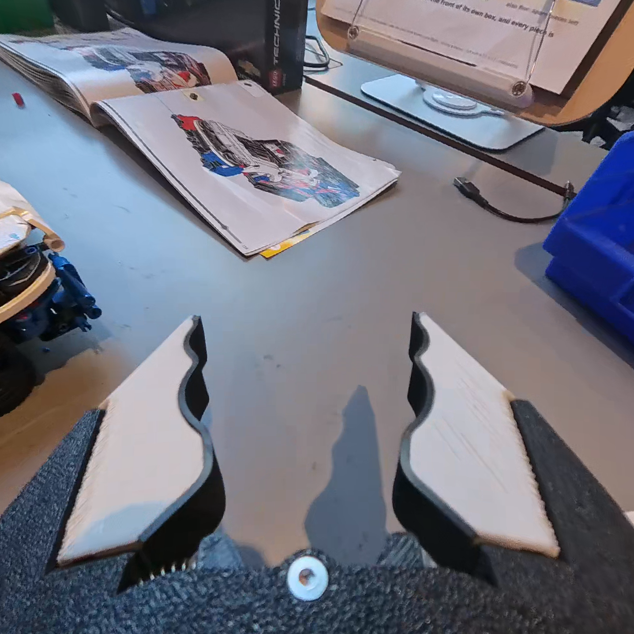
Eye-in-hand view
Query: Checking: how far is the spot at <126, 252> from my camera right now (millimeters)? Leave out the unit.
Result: 265
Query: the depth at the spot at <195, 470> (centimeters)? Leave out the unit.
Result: 6.9
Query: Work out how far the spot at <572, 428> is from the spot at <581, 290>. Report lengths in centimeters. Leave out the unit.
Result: 11.9
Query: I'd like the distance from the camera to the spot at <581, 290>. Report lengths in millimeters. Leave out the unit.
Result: 275
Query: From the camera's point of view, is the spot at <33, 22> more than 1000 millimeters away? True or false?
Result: false
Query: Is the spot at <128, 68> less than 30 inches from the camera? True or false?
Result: true
